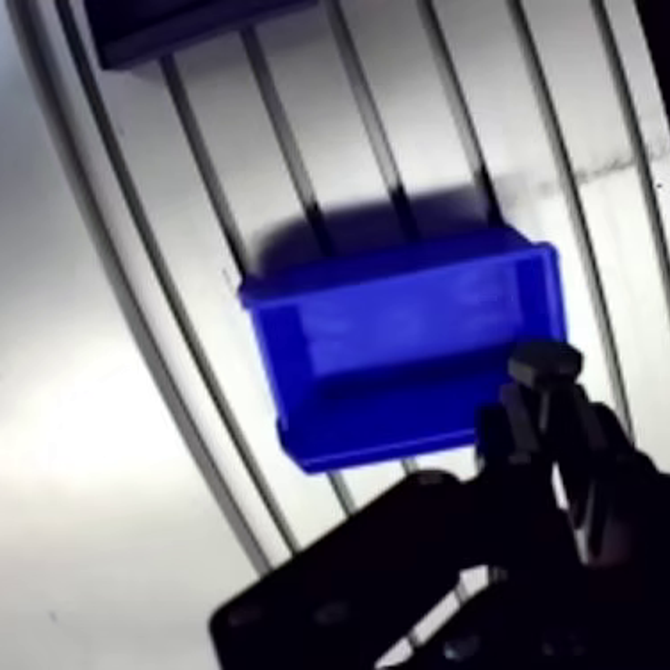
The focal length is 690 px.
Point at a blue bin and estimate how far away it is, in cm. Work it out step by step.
Location: (389, 326)
Edges: (270, 376), (564, 320)
Size in pixels = √((564 - 270)² + (376 - 320)²) = 299 px
Real size ≈ 16.8 cm
Distance = focal length · real size / size in pixels = 690 · 16.8 / 299 = 38.8 cm
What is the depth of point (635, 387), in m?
0.451
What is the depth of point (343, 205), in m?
0.392
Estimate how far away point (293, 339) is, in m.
0.402
